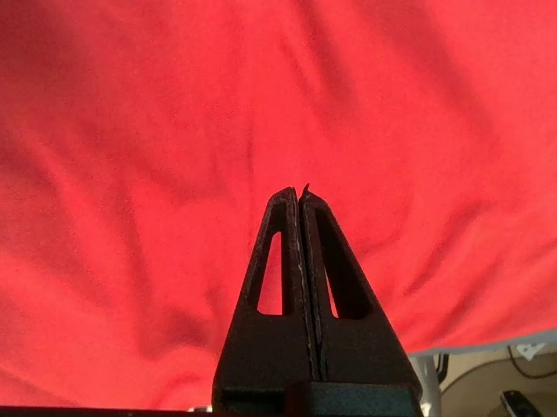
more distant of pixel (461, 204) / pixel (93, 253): Pixel (461, 204)
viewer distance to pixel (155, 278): 0.164 m
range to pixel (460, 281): 0.203 m
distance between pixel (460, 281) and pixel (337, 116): 0.116 m
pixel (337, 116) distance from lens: 0.155 m
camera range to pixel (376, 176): 0.170 m
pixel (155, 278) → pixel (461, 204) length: 0.147 m
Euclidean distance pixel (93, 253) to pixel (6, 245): 0.031 m
